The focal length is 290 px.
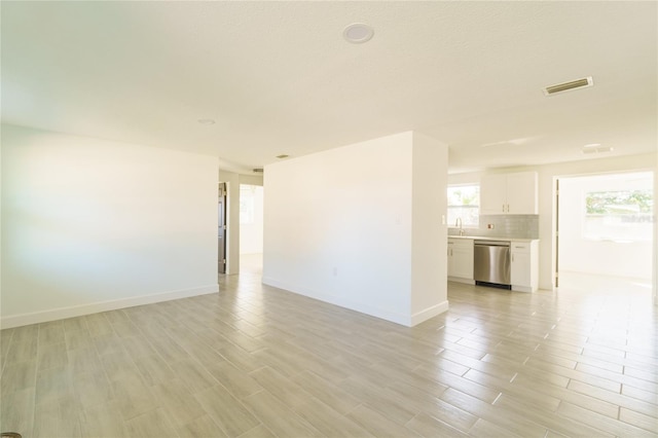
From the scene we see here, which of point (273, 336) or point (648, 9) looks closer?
point (648, 9)

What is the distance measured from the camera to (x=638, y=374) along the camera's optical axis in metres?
2.49

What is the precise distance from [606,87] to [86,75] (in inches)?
165

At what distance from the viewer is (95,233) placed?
13.4 feet

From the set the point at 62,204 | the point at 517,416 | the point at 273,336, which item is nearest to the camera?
the point at 517,416

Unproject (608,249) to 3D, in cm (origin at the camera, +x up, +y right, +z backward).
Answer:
(-74, 681, -704)

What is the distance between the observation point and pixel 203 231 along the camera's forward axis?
513 cm

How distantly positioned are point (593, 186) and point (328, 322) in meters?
8.00

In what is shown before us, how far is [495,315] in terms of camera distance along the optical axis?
4.05m

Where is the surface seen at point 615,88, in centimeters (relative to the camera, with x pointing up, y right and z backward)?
(108, 238, -239)

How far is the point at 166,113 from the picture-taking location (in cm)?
308

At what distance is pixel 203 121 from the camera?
3332 mm

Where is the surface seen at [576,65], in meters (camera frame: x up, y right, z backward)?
(1.08, 1.73, -2.02)

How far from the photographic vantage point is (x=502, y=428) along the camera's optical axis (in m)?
1.83

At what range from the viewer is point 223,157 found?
17.4 ft

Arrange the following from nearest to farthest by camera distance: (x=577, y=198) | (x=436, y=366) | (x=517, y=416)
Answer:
(x=517, y=416) < (x=436, y=366) < (x=577, y=198)

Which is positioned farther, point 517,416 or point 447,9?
point 517,416

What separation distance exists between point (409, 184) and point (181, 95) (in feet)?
8.71

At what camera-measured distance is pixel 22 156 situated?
3596 mm

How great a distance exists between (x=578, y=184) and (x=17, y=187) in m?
11.2

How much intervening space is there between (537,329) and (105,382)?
4499mm

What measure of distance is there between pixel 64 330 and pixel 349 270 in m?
3.61

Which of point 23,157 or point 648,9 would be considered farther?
point 23,157
